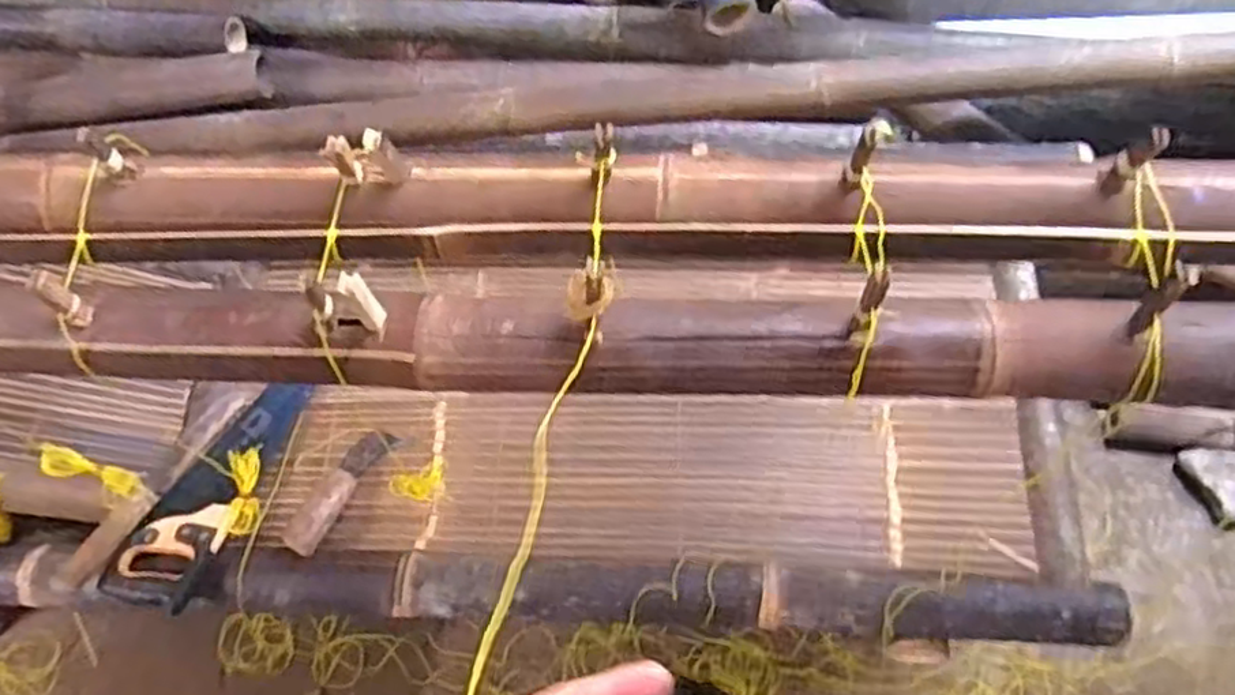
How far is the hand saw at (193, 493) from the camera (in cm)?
118.4
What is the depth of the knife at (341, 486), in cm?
117.5
